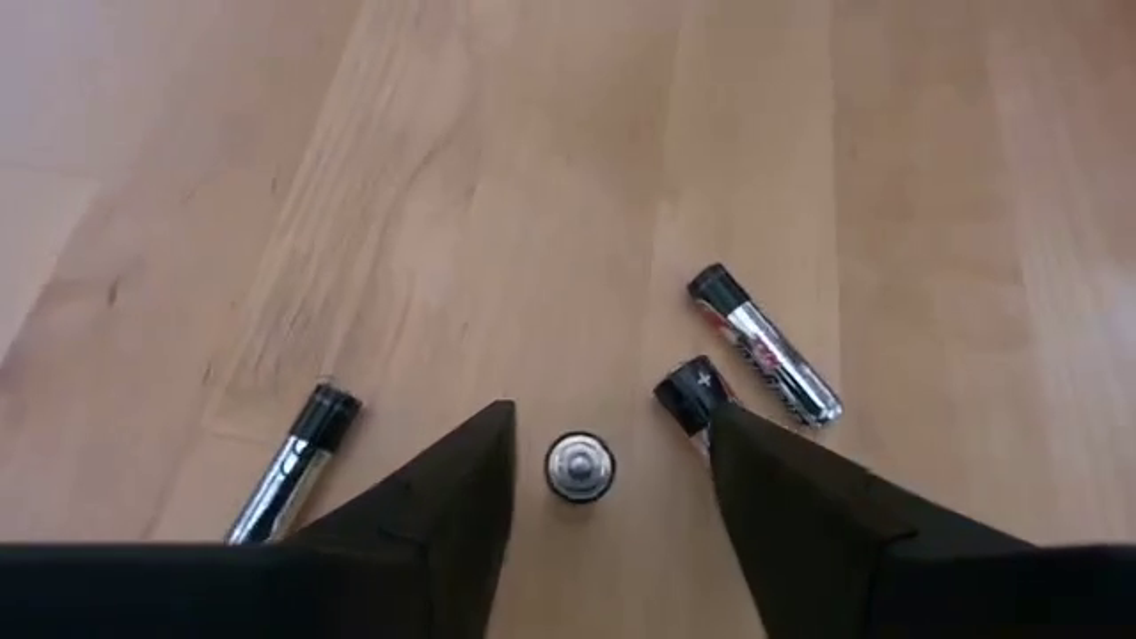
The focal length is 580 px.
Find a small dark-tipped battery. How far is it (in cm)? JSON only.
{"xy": [719, 295], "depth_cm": 13.0}
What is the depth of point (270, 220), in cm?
14.3
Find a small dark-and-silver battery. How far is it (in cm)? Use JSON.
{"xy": [577, 460], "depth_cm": 8.1}
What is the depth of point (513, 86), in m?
0.161
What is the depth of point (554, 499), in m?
0.121
